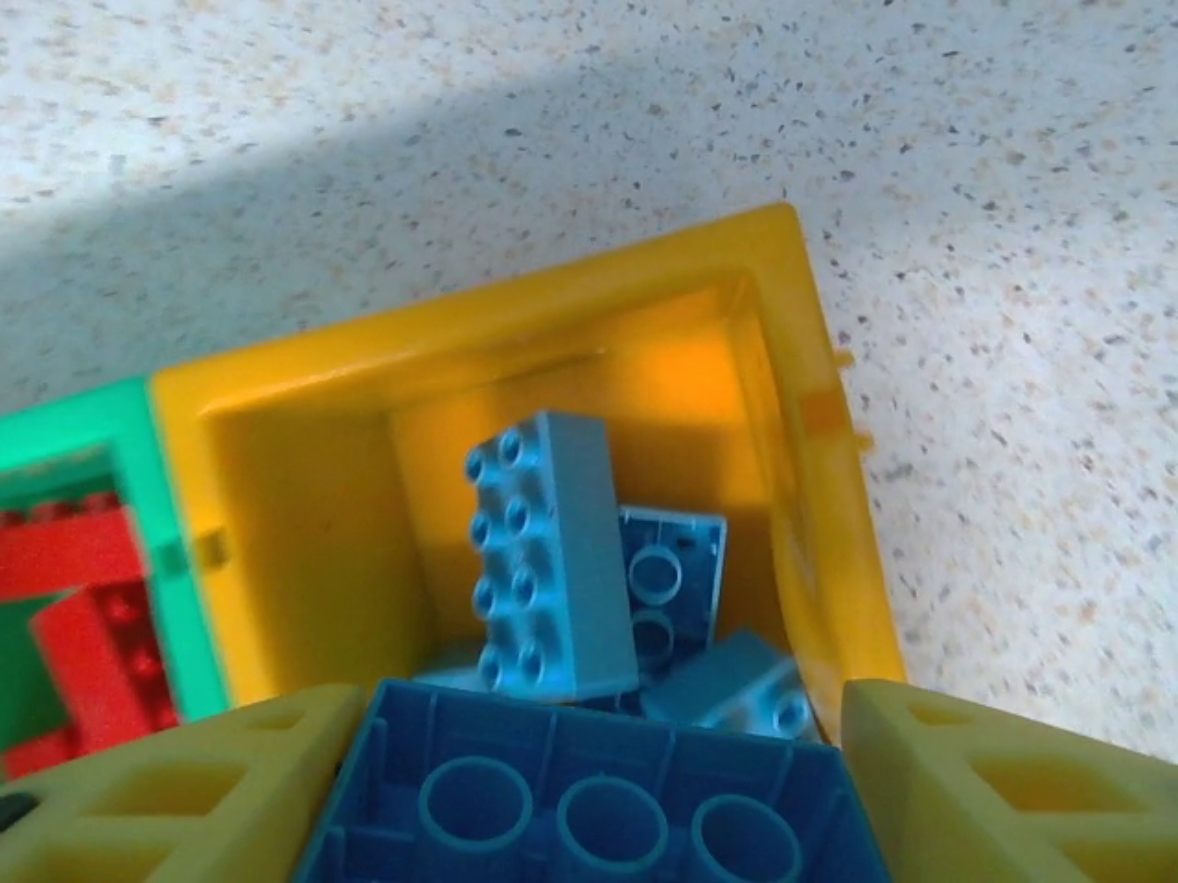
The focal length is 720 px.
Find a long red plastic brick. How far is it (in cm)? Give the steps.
Pixel: (76, 550)
Edge pixels: (60, 510), (72, 586)
Size in pixels = √((72 - 60)² + (586 - 510)²) = 77 px
True size ≈ 2.1 cm
Depth = focal length × true size / size in pixels = 720 × 2.1 / 77 = 19.6 cm
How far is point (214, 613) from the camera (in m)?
0.133
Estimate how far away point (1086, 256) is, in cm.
17.9
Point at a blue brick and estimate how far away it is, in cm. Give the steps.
Pixel: (549, 593)
Edge pixels: (484, 565), (621, 548)
Size in pixels = √((621 - 484)² + (565 - 548)²) = 138 px
True size ≈ 3.3 cm
Depth = focal length × true size / size in pixels = 720 × 3.3 / 138 = 17.2 cm
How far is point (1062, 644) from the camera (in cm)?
18.6
